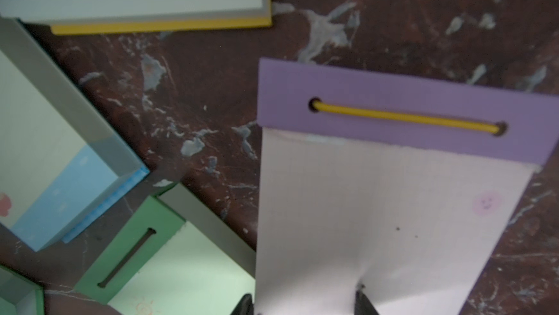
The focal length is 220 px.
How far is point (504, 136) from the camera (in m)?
0.07
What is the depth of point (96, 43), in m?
0.09
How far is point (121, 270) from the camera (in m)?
0.12
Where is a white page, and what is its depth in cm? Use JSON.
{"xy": [373, 213], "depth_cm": 8.6}
